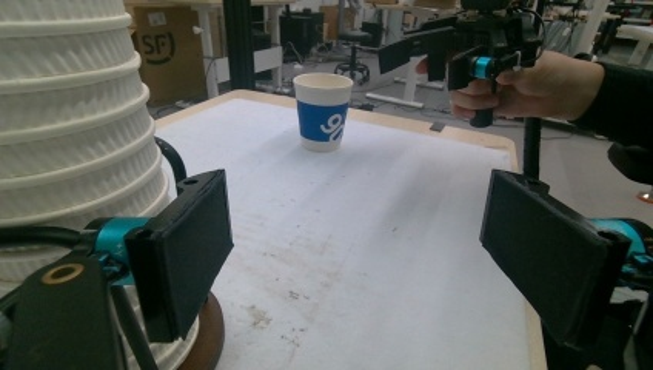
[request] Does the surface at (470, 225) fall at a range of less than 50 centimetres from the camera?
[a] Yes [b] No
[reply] [a] Yes
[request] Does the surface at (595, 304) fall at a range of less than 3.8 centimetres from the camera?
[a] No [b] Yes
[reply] [a] No
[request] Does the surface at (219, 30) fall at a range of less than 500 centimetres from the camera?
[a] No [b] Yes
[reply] [b] Yes
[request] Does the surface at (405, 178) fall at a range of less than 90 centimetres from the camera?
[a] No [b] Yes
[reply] [b] Yes
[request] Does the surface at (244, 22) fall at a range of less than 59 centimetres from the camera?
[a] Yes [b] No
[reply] [b] No
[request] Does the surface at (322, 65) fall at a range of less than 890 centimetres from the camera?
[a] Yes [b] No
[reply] [a] Yes
